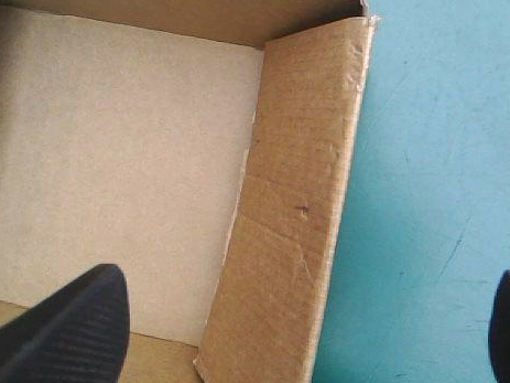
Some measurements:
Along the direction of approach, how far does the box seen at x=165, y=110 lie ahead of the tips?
Something like 20.9 cm.
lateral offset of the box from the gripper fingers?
8.4 cm to the left, approximately.
